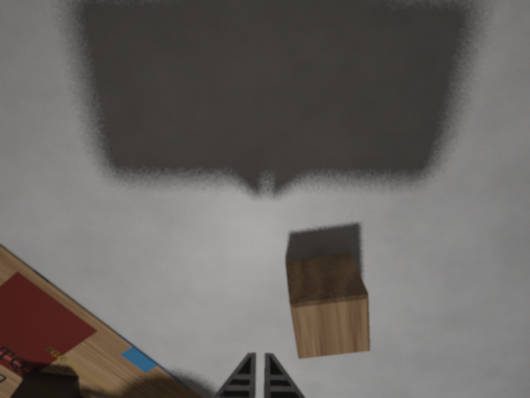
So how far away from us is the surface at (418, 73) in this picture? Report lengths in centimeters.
around 14.5 cm

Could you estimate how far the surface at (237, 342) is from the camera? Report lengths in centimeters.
around 21.2 cm

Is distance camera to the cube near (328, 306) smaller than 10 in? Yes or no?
yes

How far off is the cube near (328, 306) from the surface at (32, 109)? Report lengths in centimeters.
around 16.3 cm

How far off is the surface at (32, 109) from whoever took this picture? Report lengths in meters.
around 0.150 m

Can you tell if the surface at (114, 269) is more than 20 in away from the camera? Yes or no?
no

